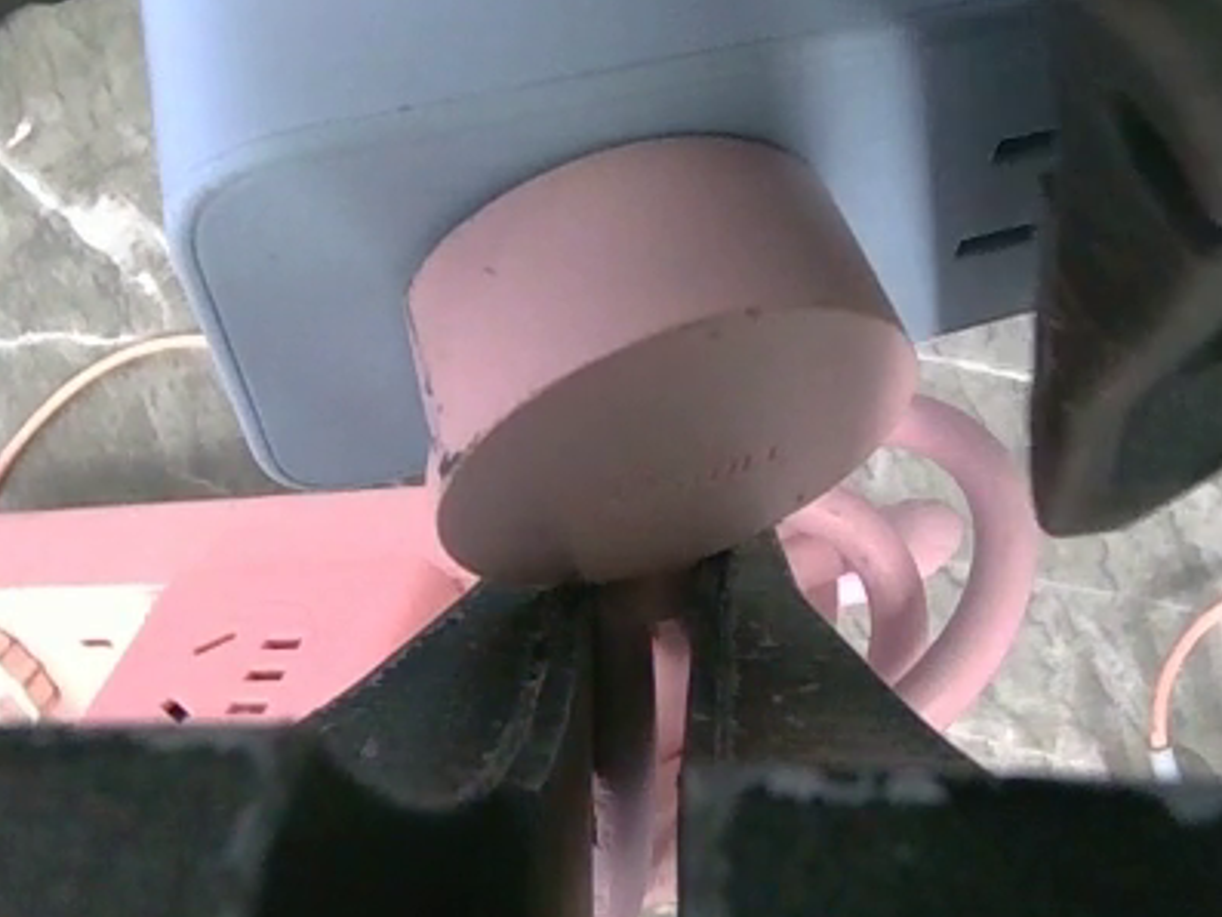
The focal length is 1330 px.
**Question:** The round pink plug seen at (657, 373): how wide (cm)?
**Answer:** 3cm

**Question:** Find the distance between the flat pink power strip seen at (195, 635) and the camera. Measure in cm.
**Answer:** 23cm

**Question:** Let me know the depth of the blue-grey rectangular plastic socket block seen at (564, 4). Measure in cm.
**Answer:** 9cm

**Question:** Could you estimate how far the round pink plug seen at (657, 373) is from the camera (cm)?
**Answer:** 8cm

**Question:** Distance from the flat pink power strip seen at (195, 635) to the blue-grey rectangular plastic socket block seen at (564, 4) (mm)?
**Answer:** 179mm

